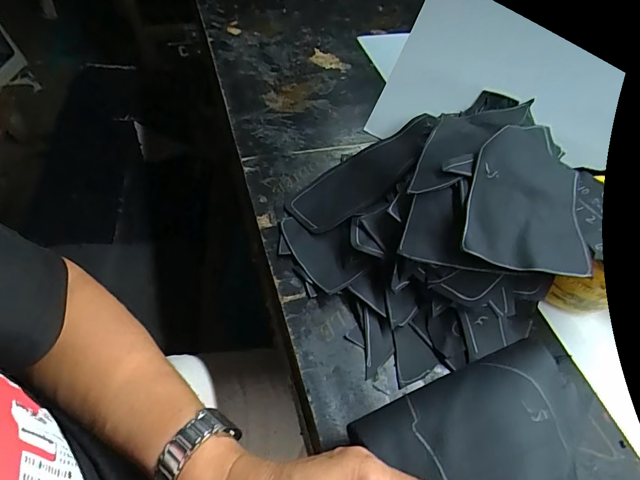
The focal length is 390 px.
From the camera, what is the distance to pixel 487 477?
0.220 meters

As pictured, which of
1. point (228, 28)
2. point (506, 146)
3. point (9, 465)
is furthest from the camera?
point (228, 28)

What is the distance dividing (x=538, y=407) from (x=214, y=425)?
19.6 cm

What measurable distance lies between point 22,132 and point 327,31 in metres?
1.423

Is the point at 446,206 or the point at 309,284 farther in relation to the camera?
the point at 309,284

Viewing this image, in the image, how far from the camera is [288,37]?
0.567 meters

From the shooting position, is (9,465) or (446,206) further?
(446,206)

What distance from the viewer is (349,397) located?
0.301 m

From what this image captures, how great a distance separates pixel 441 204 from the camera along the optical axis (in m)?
0.315

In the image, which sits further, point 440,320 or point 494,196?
point 440,320

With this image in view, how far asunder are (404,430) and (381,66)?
0.572m

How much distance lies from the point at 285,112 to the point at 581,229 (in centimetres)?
34.3

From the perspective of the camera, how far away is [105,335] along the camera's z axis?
0.272 metres

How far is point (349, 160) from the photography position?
0.438 m

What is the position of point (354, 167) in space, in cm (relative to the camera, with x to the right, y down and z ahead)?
(3.8, -7.9, 42.7)

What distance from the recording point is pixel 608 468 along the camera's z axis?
287 mm

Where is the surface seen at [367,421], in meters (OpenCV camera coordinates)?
(0.030, 0.116, 0.253)

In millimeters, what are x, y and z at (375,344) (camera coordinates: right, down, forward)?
(45, 86, 325)

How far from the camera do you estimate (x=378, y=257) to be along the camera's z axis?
1.101 ft

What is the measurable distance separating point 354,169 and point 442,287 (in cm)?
17.2

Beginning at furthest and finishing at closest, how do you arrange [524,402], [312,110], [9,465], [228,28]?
[228,28]
[312,110]
[524,402]
[9,465]

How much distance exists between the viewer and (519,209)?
0.298m

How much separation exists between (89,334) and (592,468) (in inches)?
14.47
